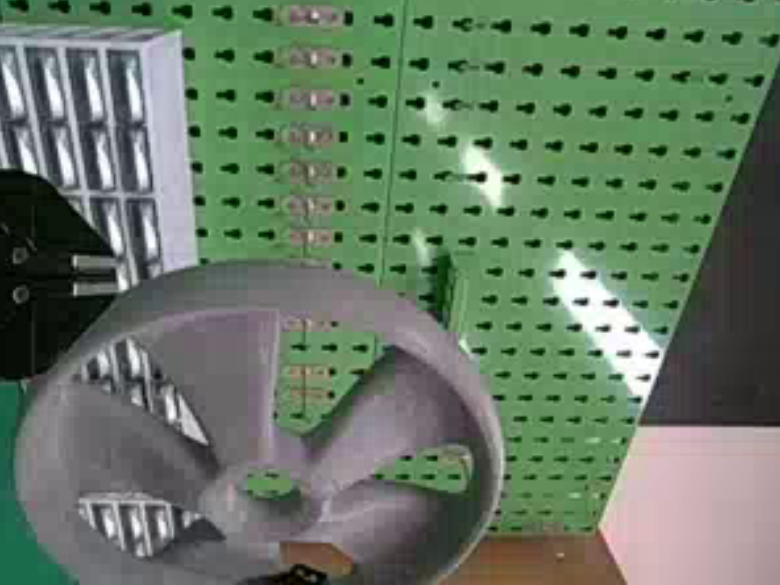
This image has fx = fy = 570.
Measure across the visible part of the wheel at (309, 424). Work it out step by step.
Physical size ≈ 25.6 cm
Opposite edges: (22, 424), (496, 424)
Size in pixels = 496 - 22 = 474 px
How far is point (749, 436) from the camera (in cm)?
117.4
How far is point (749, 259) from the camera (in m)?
0.956
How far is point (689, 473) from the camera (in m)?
1.220
